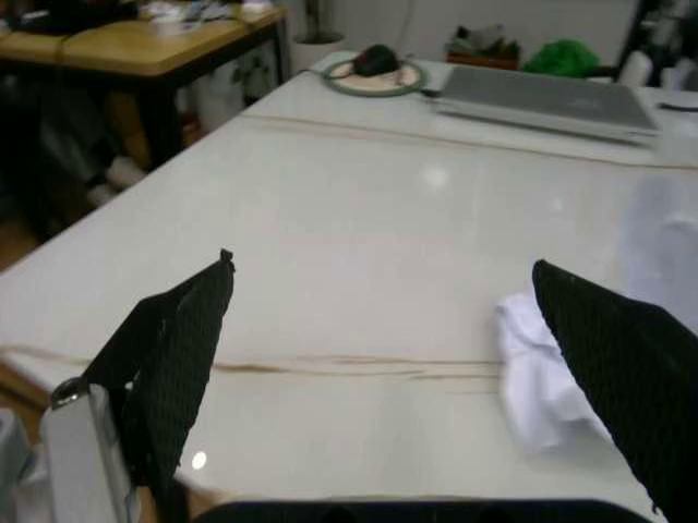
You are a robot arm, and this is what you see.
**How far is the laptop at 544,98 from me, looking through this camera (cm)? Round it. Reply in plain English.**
In this image, the depth of the laptop at 544,98 is roughly 56 centimetres.

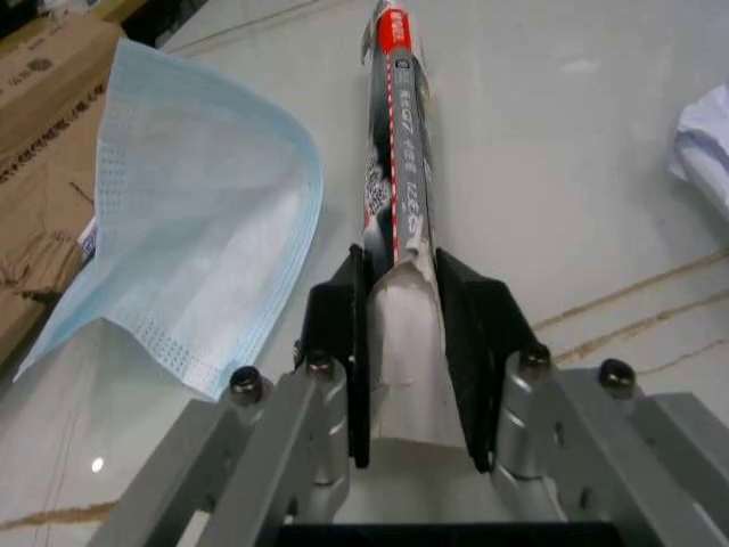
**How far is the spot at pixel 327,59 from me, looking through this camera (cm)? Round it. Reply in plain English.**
In this image, the depth of the spot at pixel 327,59 is roughly 28 centimetres.

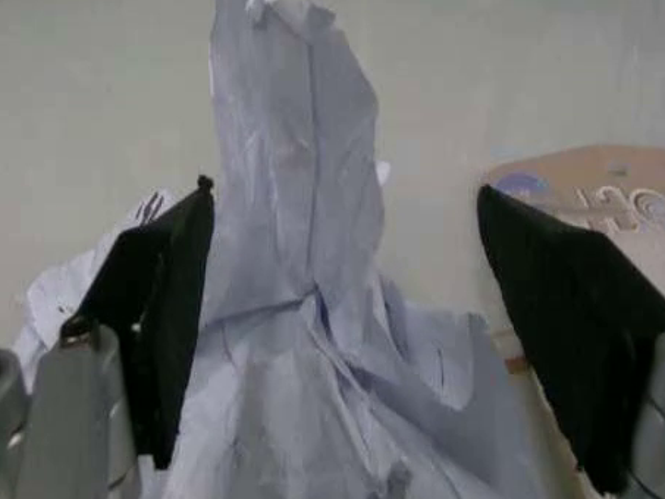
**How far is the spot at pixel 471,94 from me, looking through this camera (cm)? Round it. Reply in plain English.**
In this image, the depth of the spot at pixel 471,94 is roughly 24 centimetres.

